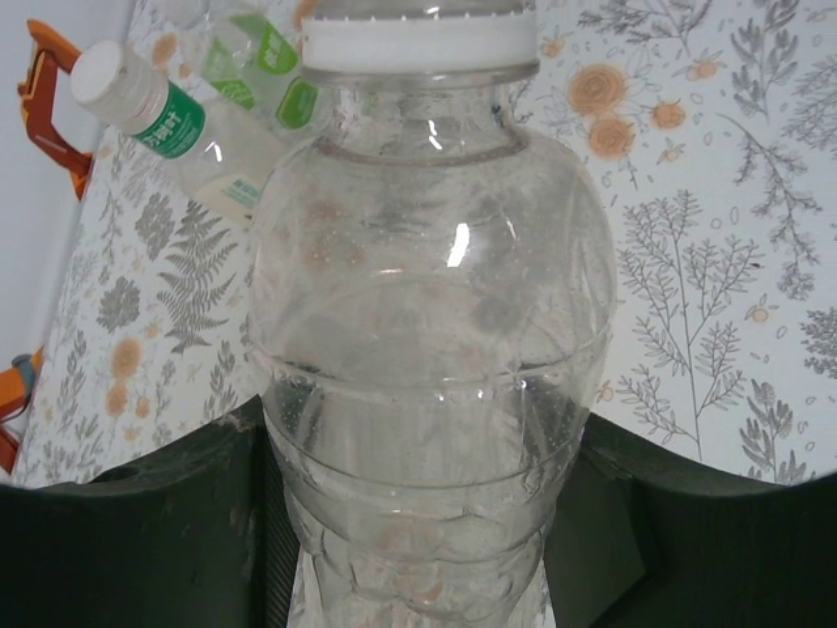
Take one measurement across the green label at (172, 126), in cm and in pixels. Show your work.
Physical size ≈ 3.8 cm
Edges: (156, 152), (191, 99)
Apparent size = √((191 − 156)² + (152 − 99)²) = 64 px
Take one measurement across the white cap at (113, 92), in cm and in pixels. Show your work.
Physical size ≈ 3.7 cm
Edges: (98, 115), (138, 57)
Apparent size = √((138 − 98)² + (115 − 57)²) = 70 px
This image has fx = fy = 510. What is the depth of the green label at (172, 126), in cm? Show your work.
Depth = focal length × physical size / apparent size = 510 × 3.8 / 64 = 30.3 cm
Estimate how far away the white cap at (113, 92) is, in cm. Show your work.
Depth = focal length × physical size / apparent size = 510 × 3.7 / 70 = 27.0 cm
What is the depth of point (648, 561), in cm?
6.8
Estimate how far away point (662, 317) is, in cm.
32.2
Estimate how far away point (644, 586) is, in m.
0.069
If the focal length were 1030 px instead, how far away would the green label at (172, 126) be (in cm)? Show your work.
Depth = focal length × physical size / apparent size = 1030 × 3.8 / 64 = 61.2 cm
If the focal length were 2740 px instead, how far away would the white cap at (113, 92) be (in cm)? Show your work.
Depth = focal length × physical size / apparent size = 2740 × 3.7 / 70 = 144.8 cm
